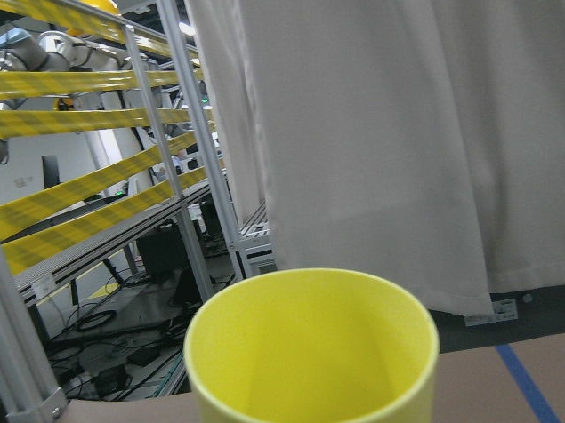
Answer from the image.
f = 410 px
Estimate the camera's range to point <464, 405>. I need it in cm. Just the number. 26.1
Which of these is closer to the viewer: point <206, 363> or point <453, 25>? point <206, 363>
How far apart, point to point, are point <167, 167> and point <196, 86> in cm? Just the number. 125.5
Between point <268, 43> and point <464, 405>, what's the distance in cm? Just the number. 72.1
